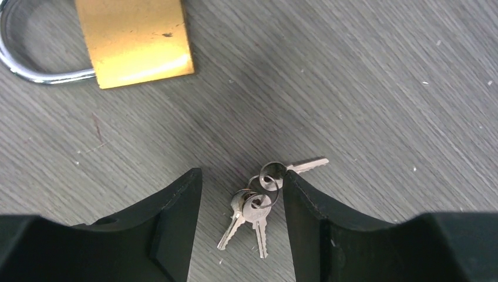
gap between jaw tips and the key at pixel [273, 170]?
About 2.1 cm
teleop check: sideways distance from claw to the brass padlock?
Left 5.2 cm
